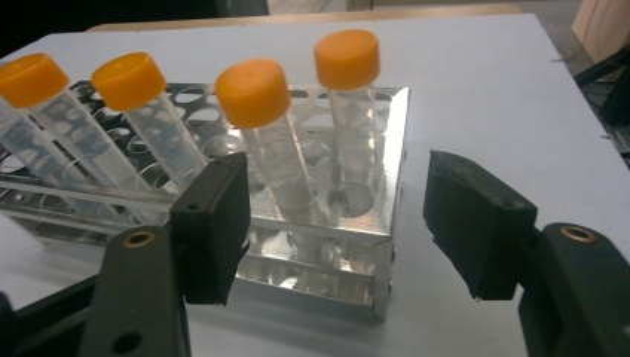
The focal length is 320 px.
Width of the orange cap near (346, 49) please. I need it in centimetres. Number only.
=> 1.9
How far off is the orange cap near (346, 49) from whoever took this picture? I need it in centimetres. Number only.
=> 9.8
